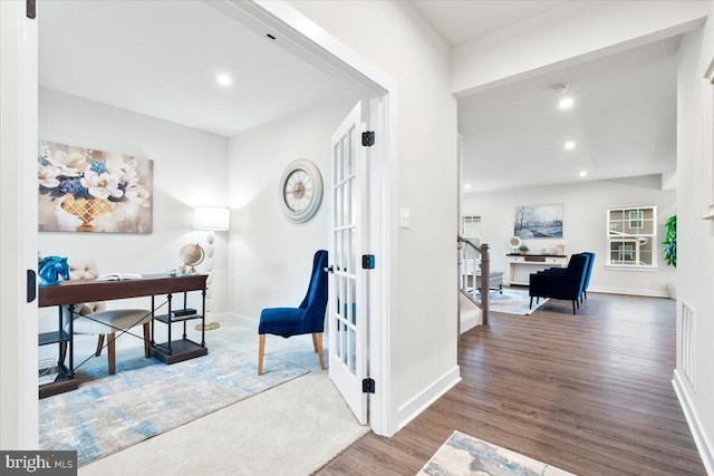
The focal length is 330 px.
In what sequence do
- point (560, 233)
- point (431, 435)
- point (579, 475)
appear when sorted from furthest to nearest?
point (560, 233) → point (431, 435) → point (579, 475)

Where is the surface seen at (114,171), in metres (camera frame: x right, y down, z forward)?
(-2.73, -0.75, 3.73)

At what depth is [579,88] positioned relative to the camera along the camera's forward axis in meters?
3.22

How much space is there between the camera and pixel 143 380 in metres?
2.60

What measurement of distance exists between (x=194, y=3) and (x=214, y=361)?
2.78m

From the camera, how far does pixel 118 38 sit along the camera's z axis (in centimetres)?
249

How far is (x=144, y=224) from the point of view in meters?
3.97

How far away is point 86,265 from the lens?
3.12 metres

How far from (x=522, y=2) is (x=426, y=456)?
2.68 meters

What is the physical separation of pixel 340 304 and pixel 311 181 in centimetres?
165

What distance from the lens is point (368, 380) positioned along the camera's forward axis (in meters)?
1.96

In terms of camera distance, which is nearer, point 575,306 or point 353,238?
point 353,238

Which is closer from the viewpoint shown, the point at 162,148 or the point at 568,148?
the point at 162,148

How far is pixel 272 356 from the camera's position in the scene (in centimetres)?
318

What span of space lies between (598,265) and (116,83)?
9.36 meters

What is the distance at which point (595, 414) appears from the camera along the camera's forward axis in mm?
2121

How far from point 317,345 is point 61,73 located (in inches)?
133

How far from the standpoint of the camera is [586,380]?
8.68ft

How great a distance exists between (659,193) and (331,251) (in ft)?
26.3

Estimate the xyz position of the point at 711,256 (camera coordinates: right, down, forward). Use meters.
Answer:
(1.71, 0.09, 1.60)

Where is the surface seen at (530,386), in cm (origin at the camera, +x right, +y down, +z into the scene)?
(132, 113, 254)

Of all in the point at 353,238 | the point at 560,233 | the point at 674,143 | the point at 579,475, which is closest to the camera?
the point at 579,475
